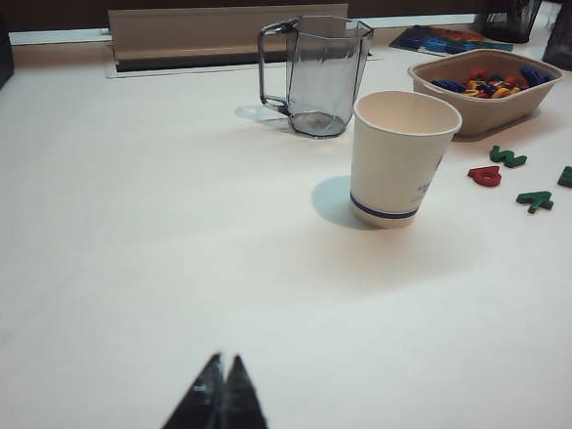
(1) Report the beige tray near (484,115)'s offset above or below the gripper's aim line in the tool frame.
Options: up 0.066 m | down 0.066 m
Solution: down 0.066 m
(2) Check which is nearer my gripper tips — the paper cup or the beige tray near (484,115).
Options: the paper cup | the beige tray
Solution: the paper cup
